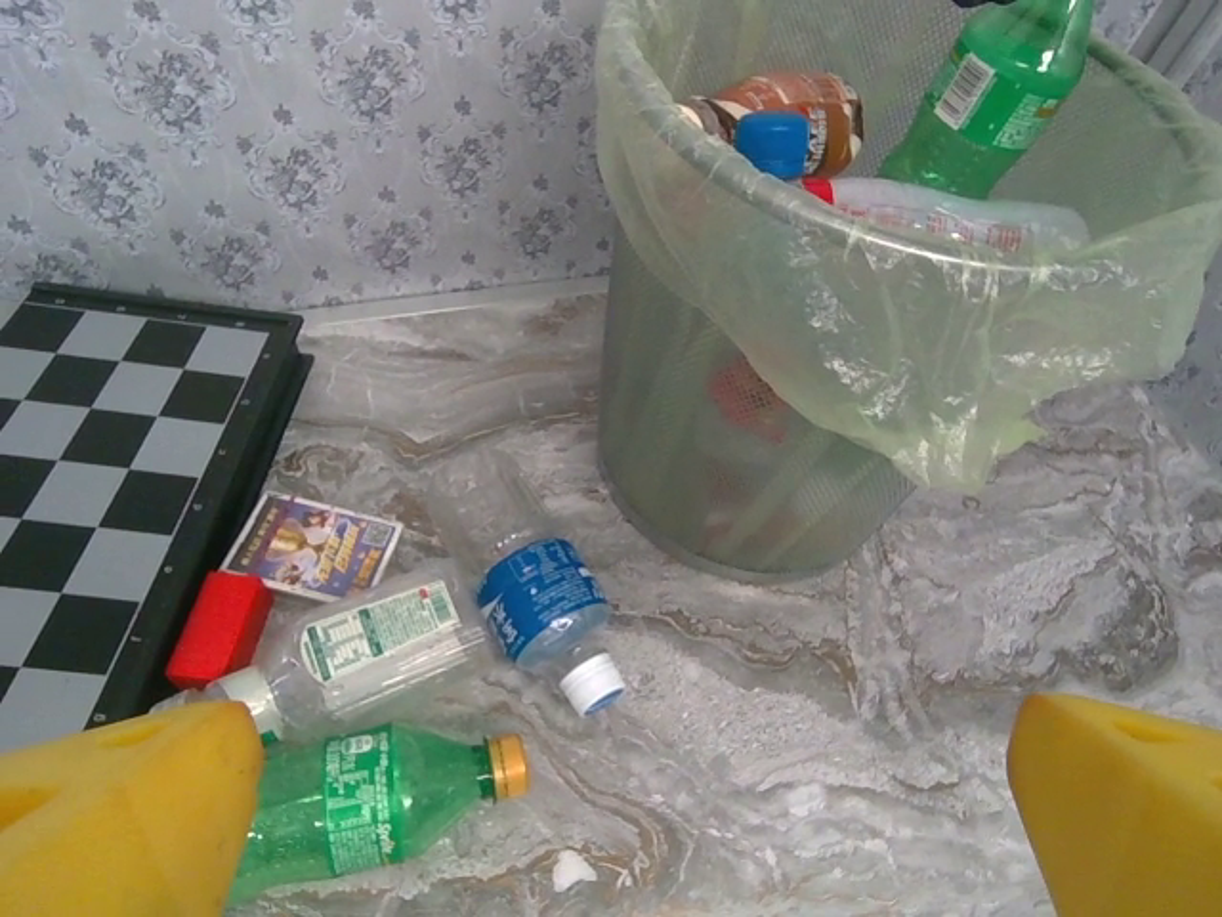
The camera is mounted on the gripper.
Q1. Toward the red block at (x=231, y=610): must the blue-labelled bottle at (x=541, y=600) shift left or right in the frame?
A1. left

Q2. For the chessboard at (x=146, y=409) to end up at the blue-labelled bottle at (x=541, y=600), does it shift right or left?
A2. right

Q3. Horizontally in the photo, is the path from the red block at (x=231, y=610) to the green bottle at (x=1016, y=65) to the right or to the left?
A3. right

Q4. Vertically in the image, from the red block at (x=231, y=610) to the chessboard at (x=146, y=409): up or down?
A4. up

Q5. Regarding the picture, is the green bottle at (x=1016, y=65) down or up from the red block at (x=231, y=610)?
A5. up

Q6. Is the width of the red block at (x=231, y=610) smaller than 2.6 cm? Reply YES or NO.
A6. NO

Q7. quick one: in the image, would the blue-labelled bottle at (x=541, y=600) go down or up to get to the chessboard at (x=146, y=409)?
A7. up

